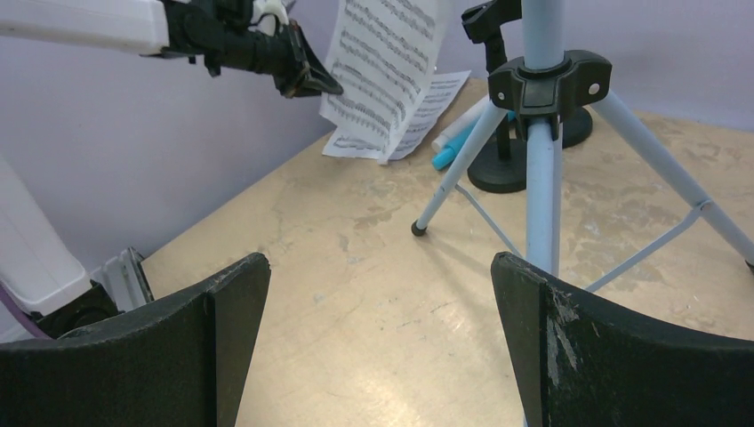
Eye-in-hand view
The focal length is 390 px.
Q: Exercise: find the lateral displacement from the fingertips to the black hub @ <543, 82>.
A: Maybe 8.2 cm to the right.
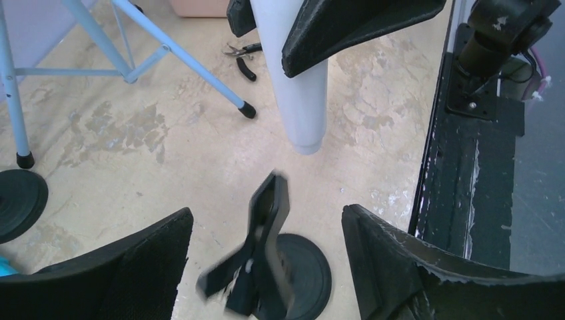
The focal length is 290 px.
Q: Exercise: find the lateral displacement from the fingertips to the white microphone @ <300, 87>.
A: Maybe 1.5 cm to the right.
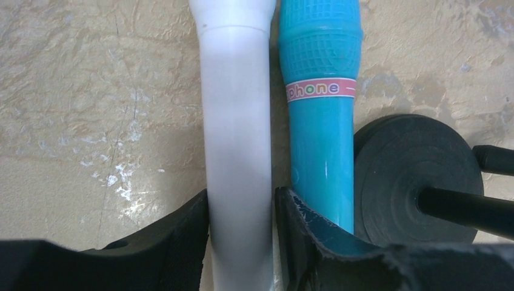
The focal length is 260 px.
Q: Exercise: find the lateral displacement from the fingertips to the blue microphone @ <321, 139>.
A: Maybe 3.8 cm to the right.
